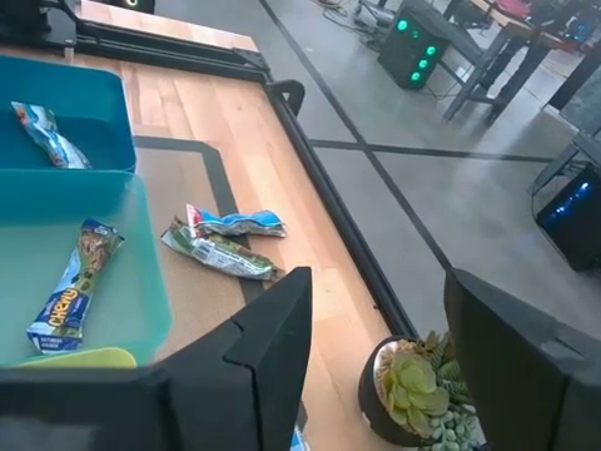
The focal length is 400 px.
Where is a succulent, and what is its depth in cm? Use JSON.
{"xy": [415, 396], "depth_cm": 34.7}
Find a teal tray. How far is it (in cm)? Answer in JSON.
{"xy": [11, 213], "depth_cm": 37.9}
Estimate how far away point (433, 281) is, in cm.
201.9
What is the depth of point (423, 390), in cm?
35.3
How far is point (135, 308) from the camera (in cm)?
37.6
